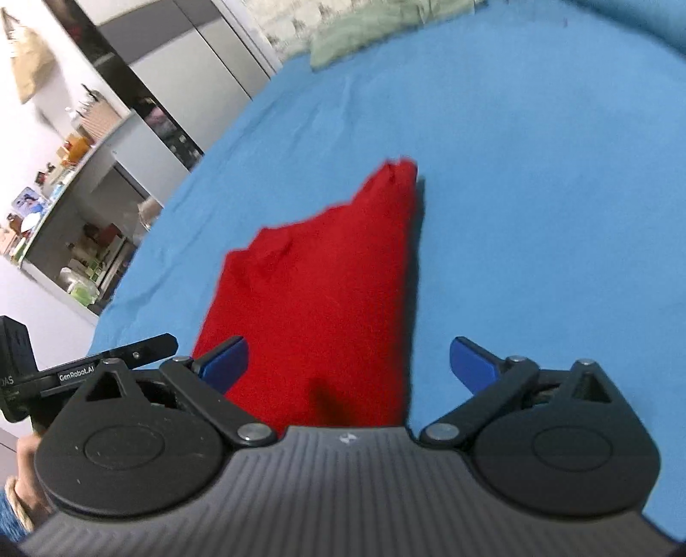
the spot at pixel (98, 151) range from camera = 856 millimeters
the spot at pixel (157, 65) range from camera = 1099 millimeters
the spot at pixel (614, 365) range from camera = 143 millimeters
